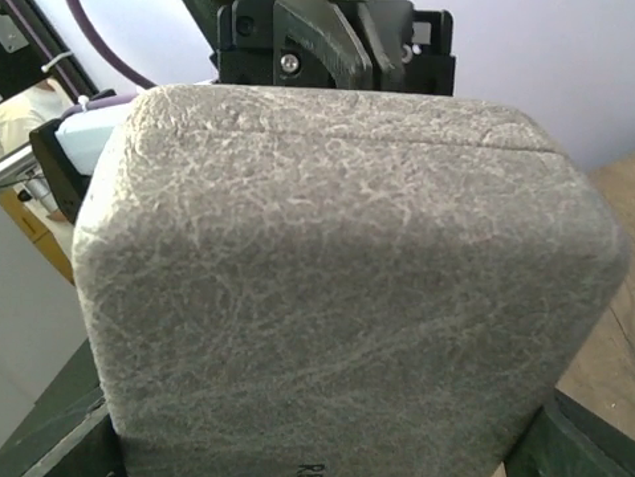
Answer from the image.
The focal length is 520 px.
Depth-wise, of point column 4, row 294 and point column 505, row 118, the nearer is point column 505, row 118.
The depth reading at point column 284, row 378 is 7 centimeters.
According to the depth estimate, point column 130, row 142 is 6 centimeters from the camera.
